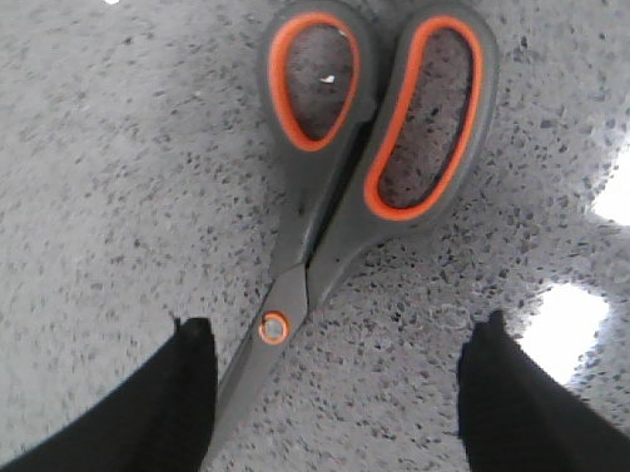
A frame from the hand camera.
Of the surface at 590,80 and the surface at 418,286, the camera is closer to the surface at 590,80.
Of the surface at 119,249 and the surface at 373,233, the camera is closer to the surface at 373,233.
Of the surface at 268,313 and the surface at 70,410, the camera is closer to the surface at 268,313.
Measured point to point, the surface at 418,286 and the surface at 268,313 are 5 cm apart.
